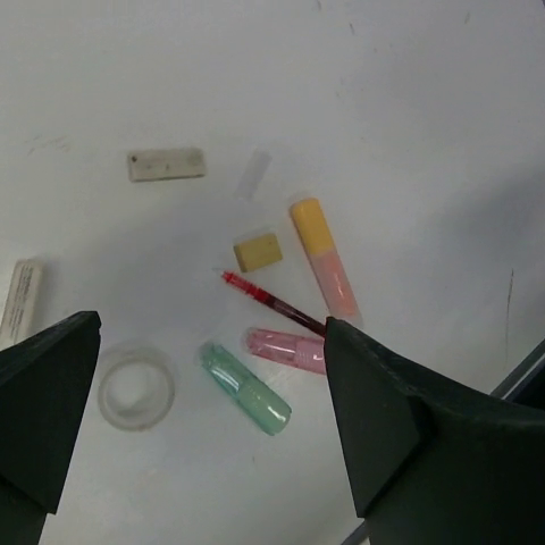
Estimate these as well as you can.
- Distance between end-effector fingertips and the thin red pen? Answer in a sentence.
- Distance is 18.7 cm.
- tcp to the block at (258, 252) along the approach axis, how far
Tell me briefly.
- 14.6 cm from the fingertips.
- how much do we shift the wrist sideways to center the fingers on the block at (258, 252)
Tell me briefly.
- 2.8 cm to the right, roughly.
